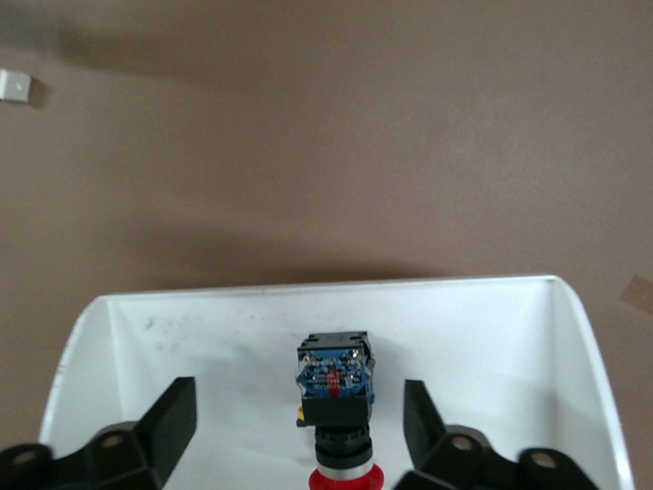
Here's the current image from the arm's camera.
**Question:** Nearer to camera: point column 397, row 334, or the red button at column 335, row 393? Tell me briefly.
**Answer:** The red button at column 335, row 393.

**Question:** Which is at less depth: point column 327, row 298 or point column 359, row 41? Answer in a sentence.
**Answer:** Point column 327, row 298 is closest.

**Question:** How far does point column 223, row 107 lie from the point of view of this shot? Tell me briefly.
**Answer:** Close to 35.8 cm.

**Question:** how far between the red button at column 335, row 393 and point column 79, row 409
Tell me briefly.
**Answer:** About 15.2 cm.

